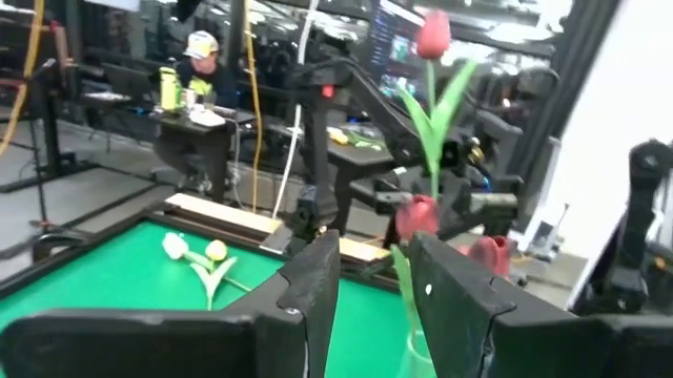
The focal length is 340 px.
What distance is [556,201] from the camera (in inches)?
77.43

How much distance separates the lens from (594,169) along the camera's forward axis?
258.6cm

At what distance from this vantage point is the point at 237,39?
3.289 meters

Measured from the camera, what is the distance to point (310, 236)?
72.4 centimetres

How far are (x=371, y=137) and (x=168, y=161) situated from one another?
6.744 ft

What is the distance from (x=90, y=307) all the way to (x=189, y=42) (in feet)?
7.863

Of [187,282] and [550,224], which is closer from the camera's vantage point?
[187,282]

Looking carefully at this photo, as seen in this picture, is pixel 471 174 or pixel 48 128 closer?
pixel 471 174

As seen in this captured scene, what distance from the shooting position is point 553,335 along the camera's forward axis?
4.4 cm

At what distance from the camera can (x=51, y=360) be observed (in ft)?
0.118

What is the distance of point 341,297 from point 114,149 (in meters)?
3.565

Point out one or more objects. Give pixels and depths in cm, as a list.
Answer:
- cap (201, 43): 241.8 cm

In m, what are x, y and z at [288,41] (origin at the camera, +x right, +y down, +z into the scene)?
(-0.509, -1.506, 3.385)

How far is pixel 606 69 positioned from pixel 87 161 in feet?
13.870

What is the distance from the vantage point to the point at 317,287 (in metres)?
0.072

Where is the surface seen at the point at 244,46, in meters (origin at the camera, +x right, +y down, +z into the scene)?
(-0.939, -1.438, 3.345)

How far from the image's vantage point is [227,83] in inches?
103.73

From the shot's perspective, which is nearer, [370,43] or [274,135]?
[370,43]
